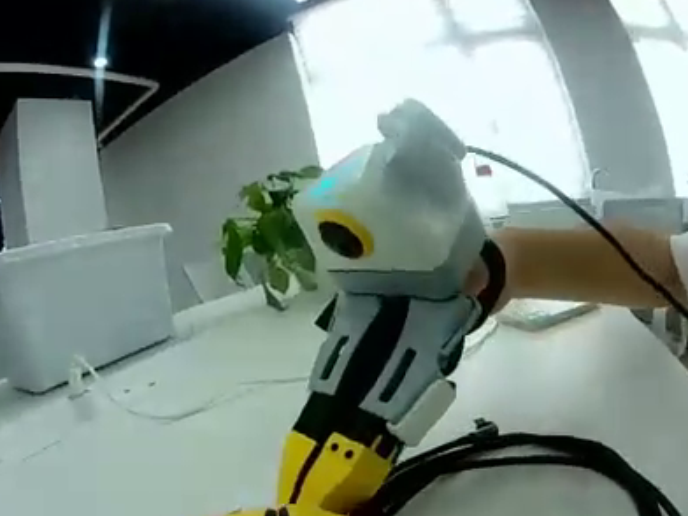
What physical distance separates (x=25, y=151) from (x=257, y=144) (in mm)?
1864

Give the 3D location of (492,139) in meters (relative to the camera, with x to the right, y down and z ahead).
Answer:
(0.980, -0.796, 2.204)

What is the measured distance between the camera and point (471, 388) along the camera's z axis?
28.7 cm

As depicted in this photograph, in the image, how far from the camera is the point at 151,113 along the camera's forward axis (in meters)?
3.328

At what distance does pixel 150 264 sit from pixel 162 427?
1.491ft

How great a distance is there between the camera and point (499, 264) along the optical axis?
19.8cm

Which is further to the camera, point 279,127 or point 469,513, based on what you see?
point 279,127

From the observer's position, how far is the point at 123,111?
3249 mm

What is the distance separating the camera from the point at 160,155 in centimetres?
330.1

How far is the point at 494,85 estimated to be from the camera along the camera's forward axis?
6.993ft

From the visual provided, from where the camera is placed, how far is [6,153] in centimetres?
201.9

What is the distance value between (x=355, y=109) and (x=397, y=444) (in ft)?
8.706

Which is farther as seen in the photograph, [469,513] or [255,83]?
[255,83]

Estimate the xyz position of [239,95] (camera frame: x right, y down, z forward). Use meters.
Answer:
(-0.814, -1.419, 2.866)

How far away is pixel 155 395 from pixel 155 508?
0.758 feet

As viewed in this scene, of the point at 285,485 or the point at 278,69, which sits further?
the point at 278,69

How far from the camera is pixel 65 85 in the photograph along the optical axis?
2379 millimetres

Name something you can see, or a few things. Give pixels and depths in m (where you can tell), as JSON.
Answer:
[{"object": "thin white cord", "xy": [165, 418]}, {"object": "green plant", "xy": [265, 241], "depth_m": 0.845}]
